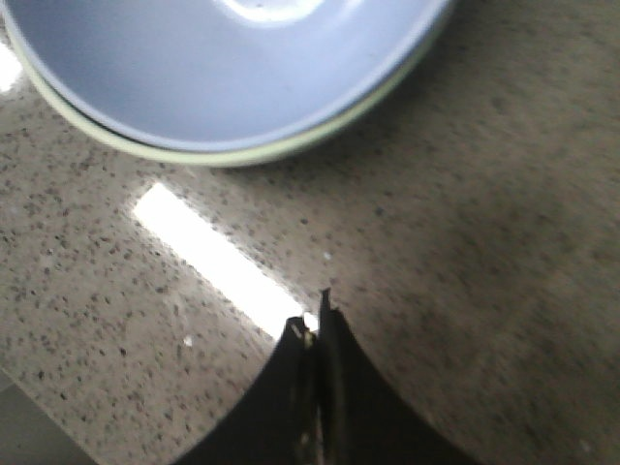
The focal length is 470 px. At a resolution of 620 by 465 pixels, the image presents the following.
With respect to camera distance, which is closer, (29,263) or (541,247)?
(541,247)

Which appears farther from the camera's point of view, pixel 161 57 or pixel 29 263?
pixel 29 263

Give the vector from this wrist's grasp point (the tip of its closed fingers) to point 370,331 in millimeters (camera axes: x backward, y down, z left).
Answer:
(-47, 6, -19)

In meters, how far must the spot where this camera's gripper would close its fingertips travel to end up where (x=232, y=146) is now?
0.055

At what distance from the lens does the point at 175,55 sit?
154 millimetres

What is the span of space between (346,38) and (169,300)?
0.111 meters

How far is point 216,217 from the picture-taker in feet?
0.572

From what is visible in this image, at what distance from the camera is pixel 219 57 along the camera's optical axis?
15.9 centimetres

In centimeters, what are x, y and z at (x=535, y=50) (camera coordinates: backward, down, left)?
(-16.4, -5.9, -7.6)

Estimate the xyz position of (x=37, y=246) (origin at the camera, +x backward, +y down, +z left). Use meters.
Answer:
(-0.183, 0.009, 0.106)

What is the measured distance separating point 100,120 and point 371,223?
9.1 cm

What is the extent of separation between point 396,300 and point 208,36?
0.368 feet

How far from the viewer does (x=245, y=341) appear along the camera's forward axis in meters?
0.169

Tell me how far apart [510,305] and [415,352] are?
3.5cm

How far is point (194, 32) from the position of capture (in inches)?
6.45

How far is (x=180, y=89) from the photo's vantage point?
0.472 ft

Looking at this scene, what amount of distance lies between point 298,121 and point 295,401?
67mm

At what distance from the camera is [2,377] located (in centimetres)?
18.0

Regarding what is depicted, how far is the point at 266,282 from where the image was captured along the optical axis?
0.557ft

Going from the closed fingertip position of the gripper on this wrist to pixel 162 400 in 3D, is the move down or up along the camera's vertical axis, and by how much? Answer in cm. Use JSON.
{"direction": "down", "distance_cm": 3.2}

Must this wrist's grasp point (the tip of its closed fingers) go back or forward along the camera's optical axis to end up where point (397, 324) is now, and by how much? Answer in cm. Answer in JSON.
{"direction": "forward", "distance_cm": 4.6}

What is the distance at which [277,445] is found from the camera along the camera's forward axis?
6.5 centimetres

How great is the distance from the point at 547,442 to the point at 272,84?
143mm

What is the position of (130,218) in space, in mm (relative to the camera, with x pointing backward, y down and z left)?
(-179, -1, 69)
